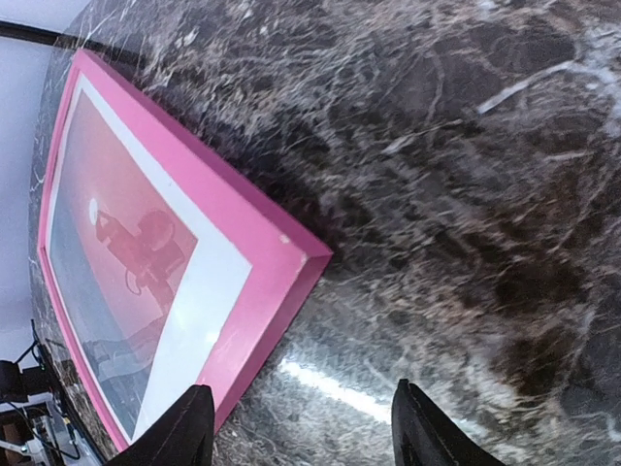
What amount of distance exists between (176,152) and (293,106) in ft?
0.230

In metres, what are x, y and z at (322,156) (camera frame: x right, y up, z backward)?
(0.009, 0.032, -0.138)

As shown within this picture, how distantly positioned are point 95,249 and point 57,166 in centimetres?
18.6

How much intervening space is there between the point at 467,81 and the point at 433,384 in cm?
11.4

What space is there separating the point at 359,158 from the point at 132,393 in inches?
10.47

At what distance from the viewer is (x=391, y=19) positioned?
116 mm

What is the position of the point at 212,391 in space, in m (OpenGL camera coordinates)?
(-0.047, -0.084, -0.160)

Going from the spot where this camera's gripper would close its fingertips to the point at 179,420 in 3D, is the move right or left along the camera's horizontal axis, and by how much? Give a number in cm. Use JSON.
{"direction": "left", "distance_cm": 3.1}

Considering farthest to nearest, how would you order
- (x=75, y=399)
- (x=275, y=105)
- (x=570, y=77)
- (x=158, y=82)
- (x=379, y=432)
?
1. (x=75, y=399)
2. (x=158, y=82)
3. (x=275, y=105)
4. (x=379, y=432)
5. (x=570, y=77)

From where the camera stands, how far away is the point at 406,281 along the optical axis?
0.119 metres

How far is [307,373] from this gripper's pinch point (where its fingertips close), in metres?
0.054

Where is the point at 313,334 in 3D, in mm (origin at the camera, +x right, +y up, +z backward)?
(5, -45, -144)

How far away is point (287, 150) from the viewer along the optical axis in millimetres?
149

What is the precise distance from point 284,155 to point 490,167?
3.51 inches

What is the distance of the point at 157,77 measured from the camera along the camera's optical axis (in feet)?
0.718

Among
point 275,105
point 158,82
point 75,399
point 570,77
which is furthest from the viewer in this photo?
point 75,399

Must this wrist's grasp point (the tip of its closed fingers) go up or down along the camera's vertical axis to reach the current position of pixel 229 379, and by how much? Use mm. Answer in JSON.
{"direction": "down", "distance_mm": 20}

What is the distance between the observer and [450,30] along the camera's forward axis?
10.2 cm

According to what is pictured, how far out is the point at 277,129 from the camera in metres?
0.152

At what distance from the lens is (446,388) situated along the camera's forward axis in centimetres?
10.9

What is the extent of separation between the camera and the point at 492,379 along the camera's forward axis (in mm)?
99

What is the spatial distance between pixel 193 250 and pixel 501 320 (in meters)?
0.148

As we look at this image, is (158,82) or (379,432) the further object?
(158,82)

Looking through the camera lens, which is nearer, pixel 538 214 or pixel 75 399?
pixel 538 214

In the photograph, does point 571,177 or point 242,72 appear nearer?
point 571,177

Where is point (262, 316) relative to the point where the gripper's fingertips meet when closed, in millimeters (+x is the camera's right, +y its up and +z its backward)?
(-17, 17, -43)

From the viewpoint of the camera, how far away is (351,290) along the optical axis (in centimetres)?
13.2
